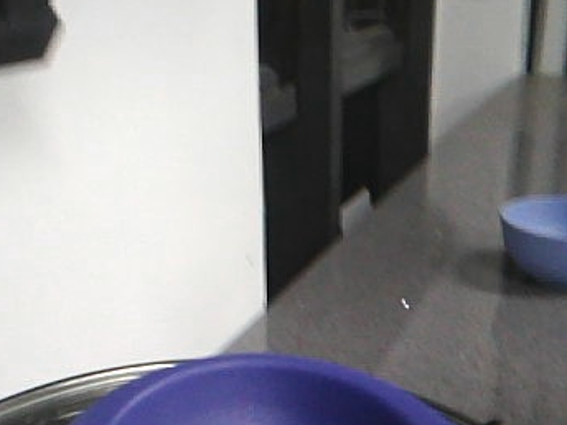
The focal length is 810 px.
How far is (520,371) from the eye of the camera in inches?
28.77

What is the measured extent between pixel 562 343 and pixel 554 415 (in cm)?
13.8

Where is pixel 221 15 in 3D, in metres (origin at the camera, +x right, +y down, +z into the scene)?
(-0.052, -0.166, 0.693)

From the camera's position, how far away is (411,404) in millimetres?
106

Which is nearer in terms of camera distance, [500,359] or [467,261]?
[500,359]

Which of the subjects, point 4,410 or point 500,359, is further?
point 500,359

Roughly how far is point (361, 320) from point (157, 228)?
0.282 meters

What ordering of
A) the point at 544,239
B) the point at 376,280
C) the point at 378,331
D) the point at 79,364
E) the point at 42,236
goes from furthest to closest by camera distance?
the point at 376,280
the point at 544,239
the point at 378,331
the point at 79,364
the point at 42,236

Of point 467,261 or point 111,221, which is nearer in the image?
point 111,221

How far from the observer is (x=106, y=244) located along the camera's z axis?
57.6 centimetres

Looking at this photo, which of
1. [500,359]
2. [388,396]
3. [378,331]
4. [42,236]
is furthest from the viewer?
[378,331]

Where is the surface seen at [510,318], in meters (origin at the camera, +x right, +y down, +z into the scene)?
(0.234, 0.110, 0.834)

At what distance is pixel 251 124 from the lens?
775 mm

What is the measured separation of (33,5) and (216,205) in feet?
1.156

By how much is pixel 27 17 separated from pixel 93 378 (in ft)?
0.774

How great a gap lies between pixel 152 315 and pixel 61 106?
7.92 inches

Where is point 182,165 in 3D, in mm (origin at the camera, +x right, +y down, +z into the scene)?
(-83, -38, 663)

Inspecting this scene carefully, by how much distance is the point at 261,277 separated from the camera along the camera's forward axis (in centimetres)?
83.9

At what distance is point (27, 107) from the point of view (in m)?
0.487

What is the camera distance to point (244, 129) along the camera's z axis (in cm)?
76.1

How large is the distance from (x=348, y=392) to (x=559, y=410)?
2.022 feet

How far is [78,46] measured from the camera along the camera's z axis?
0.524 m

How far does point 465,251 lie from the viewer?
3.349 feet
